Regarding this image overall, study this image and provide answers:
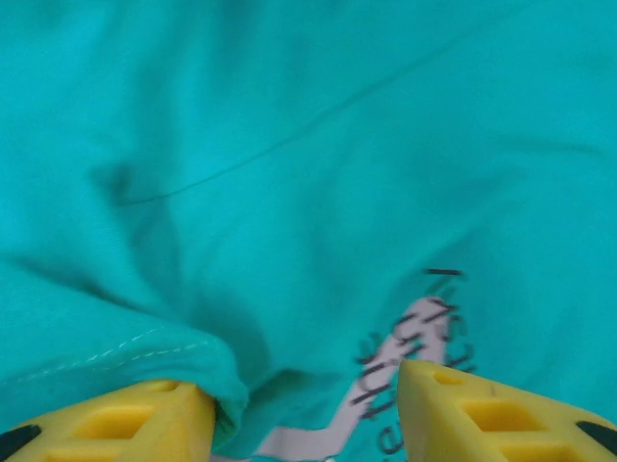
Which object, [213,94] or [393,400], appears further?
[393,400]

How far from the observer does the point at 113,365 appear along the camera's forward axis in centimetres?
9.8

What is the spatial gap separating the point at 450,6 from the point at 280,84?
3.50 inches

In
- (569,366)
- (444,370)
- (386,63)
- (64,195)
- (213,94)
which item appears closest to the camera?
(444,370)

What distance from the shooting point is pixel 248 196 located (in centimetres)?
14.0

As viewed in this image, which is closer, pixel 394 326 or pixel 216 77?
pixel 216 77

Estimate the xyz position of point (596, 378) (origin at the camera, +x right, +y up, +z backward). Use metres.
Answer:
(0.149, -0.077, -0.207)

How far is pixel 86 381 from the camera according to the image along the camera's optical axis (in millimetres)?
98

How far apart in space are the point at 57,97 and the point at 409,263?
0.14 meters

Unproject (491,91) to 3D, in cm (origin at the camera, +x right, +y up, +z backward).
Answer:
(8.4, 6.4, -18.3)

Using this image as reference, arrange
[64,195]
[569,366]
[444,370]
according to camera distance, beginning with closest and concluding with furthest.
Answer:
[444,370] → [64,195] → [569,366]

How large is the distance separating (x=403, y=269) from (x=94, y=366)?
114 millimetres

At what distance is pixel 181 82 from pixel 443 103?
0.11m

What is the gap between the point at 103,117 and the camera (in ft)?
0.40

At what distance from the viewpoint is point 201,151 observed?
0.13 meters

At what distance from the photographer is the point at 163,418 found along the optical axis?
0.218ft

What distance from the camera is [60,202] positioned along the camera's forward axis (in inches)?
4.51

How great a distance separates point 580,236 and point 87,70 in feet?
0.76

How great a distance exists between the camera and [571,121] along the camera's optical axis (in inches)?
7.91

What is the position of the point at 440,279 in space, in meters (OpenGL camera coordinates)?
(0.057, -0.021, -0.174)

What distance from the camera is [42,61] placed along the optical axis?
11.8cm

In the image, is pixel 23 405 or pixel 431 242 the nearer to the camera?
pixel 23 405

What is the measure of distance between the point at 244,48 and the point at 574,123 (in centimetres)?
16.9
